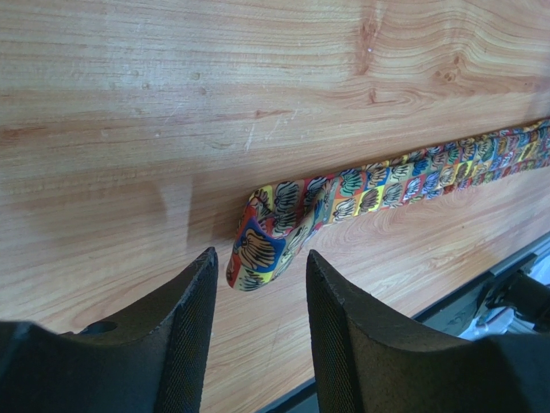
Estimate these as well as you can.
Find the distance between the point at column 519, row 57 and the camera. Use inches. 12 in
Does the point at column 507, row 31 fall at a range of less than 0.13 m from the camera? no
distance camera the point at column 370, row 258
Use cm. 30 cm
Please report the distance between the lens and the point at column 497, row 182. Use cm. 40 cm
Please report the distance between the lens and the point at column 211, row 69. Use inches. 6 in
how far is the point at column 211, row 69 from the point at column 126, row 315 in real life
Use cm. 10 cm
